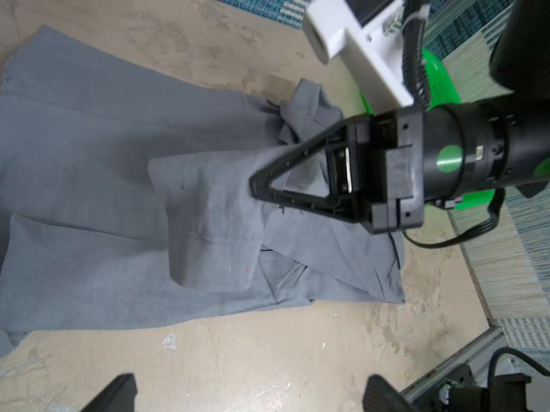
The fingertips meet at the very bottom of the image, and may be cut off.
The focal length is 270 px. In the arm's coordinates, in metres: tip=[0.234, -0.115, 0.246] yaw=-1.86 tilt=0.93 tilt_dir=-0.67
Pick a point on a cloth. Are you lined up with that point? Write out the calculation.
Cloth: pixel (71, 236)
Where the gripper would land if lowered vertically: (147, 363)
Gap right in the picture ≈ -0.090 m
Gap up in the picture ≈ 0.112 m
Picture right, in the arm's axes = (cos(yaw), sin(yaw)) = (cos(-1.86), sin(-1.86)) = (-0.285, -0.958)
Picture up, in the arm's axes = (-sin(yaw), cos(yaw)) = (0.958, -0.285)
Move = gap right × picture right + gap up × picture up = -0.090 × (-0.285, -0.958) + 0.112 × (0.958, -0.285) = (0.133, 0.054) m
Target = tip + move = (0.234, -0.115) + (0.133, 0.054) = (0.367, -0.061) m
Length of the move = √(0.133² + 0.054²) = 0.144 m
Lined up (within 0.02 m)? 0.144 ≥ 0.02, so no
